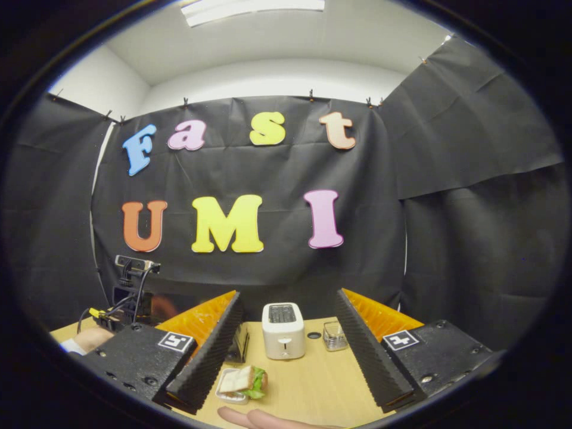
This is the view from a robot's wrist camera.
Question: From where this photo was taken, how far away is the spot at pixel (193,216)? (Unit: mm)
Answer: 903 millimeters

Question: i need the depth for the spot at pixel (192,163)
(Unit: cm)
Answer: 91.8 centimeters

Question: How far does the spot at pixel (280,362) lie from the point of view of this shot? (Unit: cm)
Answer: 44.4 centimeters

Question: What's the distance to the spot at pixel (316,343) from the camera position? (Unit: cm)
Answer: 56.8 centimeters

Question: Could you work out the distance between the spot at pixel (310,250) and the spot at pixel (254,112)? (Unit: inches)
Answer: 36.8 inches

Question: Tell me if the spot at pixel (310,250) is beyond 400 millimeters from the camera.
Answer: yes

